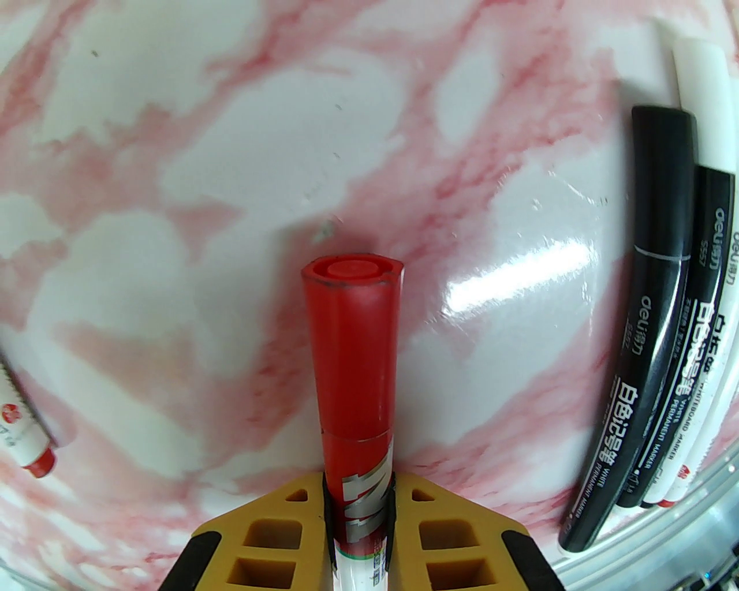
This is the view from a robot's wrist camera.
**Question:** If the photo were rotated 90 degrees clockwise, which would be further left: the white-barrelled plastic marker at (x=361, y=542) or the red-capped pen at (x=353, y=370)?
Options: the red-capped pen | the white-barrelled plastic marker
**Answer:** the white-barrelled plastic marker

**Question:** In standard image coordinates, where y grows downward, which of the red-capped pen at (x=353, y=370) or the white-barrelled plastic marker at (x=361, y=542) has the smaller y value?
Options: the red-capped pen | the white-barrelled plastic marker
**Answer:** the red-capped pen

